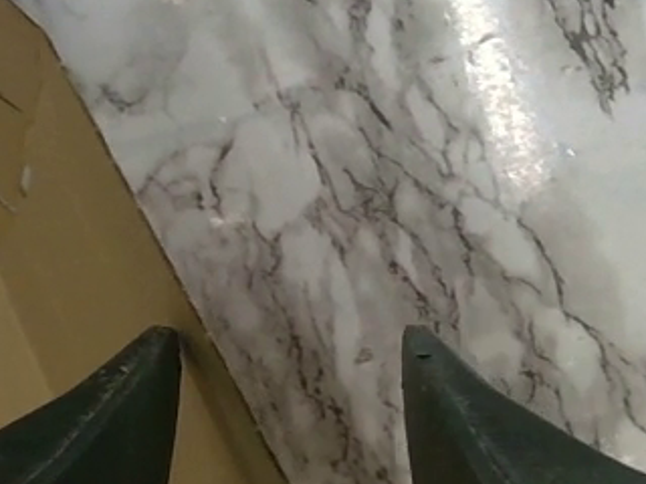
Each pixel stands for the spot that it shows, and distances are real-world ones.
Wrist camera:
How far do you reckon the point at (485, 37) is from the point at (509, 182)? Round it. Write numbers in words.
Five centimetres.
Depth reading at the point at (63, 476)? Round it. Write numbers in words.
Eight centimetres.
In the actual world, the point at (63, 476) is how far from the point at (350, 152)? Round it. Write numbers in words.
Twenty-one centimetres.
